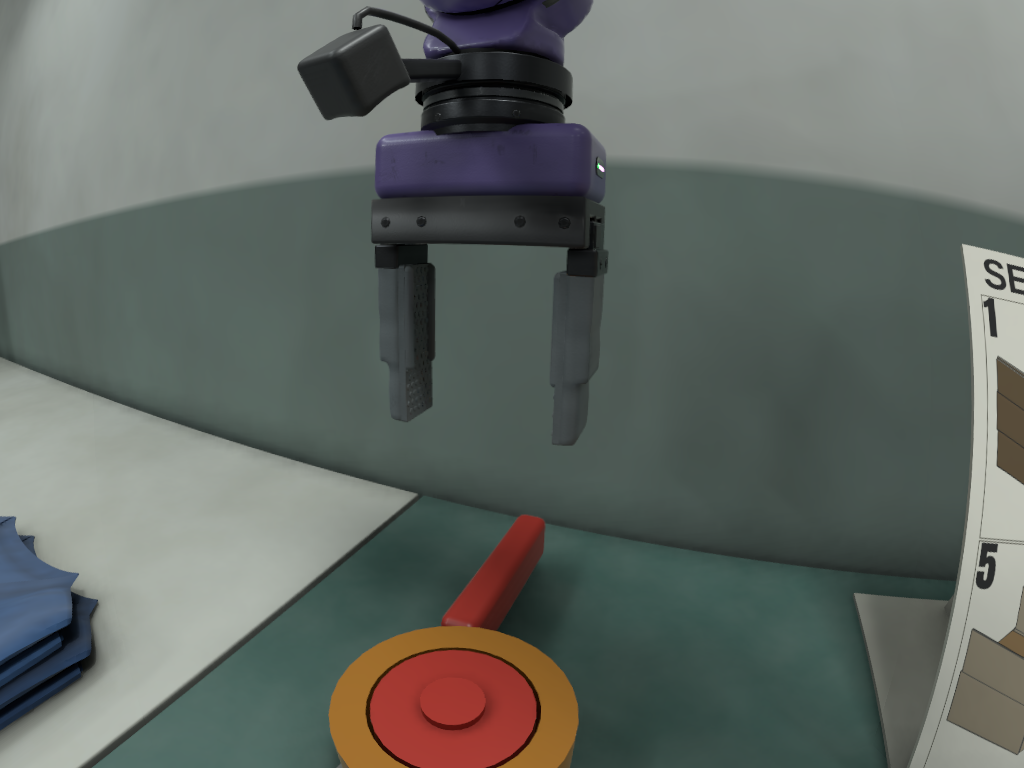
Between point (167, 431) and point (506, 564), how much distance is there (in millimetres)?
539

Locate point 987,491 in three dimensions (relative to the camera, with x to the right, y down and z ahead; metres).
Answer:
(0.237, 0.054, 0.188)

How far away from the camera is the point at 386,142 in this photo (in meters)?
0.209

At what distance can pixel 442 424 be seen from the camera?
481 mm

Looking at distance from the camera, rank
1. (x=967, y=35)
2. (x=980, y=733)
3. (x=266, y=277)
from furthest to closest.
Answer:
(x=266, y=277) → (x=967, y=35) → (x=980, y=733)

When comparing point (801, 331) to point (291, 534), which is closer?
point (801, 331)

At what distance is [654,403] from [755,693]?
8.92 inches

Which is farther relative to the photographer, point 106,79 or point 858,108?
point 106,79

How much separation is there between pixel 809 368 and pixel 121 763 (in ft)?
1.655

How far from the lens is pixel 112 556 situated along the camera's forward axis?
1.121ft

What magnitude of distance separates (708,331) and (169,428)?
661mm

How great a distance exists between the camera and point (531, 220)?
20.0 centimetres

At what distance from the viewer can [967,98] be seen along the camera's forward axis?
0.819 ft

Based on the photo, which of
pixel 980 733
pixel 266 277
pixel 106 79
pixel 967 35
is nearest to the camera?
pixel 980 733

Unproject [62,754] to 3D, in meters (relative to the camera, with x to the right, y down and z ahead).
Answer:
(-0.242, 0.199, 0.162)

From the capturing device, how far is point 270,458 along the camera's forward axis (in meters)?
0.554

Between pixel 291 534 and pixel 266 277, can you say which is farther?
pixel 266 277

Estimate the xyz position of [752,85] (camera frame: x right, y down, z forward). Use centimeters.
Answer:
(17.3, -21.4, 31.5)

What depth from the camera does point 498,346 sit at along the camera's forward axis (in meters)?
0.441

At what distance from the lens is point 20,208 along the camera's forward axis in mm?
776

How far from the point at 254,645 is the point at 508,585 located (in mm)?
169

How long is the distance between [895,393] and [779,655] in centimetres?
20.9

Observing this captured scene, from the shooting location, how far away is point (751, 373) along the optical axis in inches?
14.58
